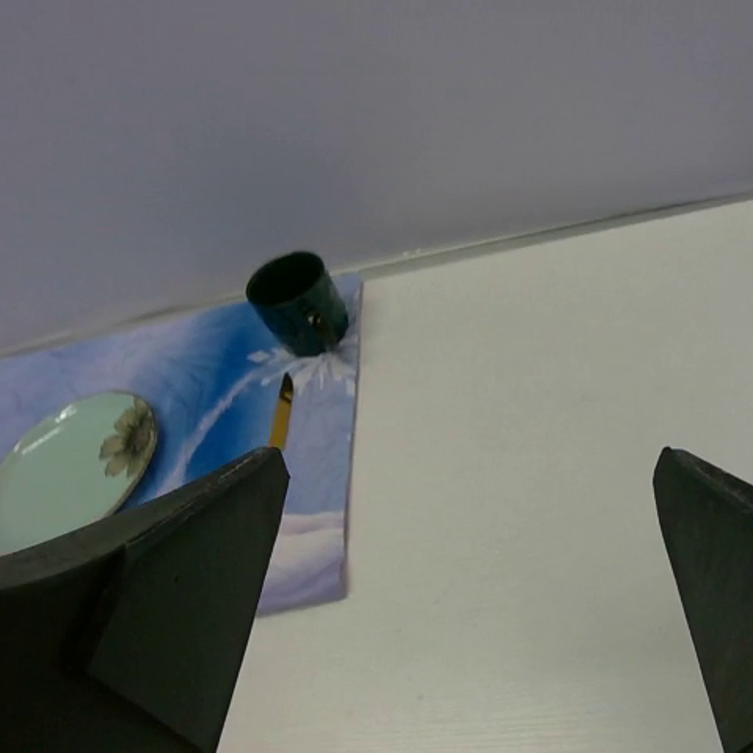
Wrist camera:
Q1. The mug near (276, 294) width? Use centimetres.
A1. approximately 8 centimetres

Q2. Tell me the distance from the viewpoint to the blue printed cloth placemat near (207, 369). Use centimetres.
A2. approximately 71 centimetres

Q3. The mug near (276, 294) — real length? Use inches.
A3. approximately 5 inches

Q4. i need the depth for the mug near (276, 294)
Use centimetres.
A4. approximately 69 centimetres

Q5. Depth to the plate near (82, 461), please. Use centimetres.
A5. approximately 66 centimetres

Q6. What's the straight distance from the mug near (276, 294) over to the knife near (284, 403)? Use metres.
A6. approximately 0.13 metres

